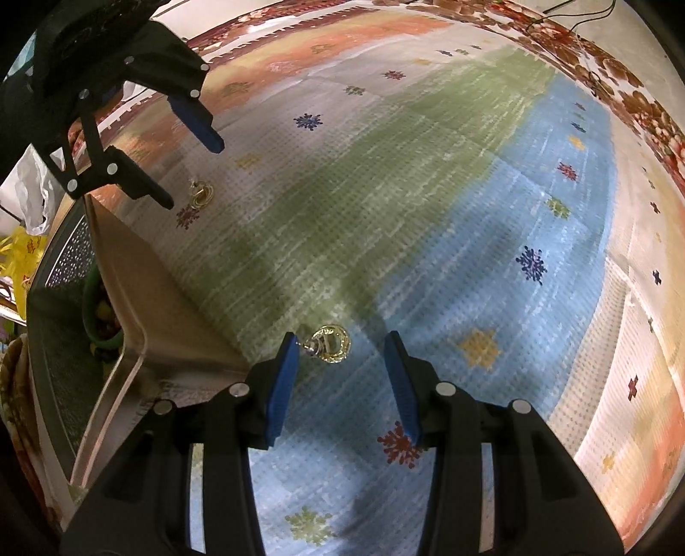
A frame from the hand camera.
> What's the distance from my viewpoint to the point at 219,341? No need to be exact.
Estimated at 5 inches.
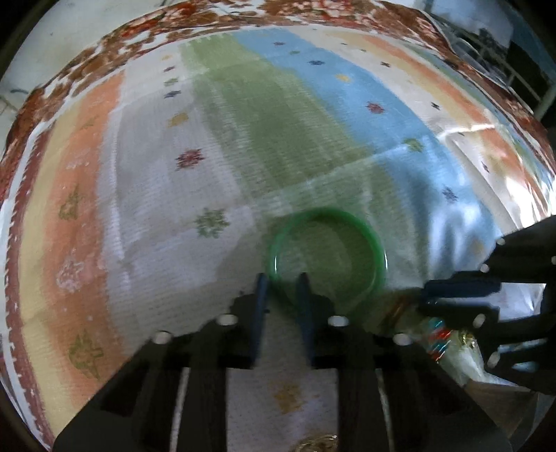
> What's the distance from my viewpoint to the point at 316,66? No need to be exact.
Estimated at 9 inches.
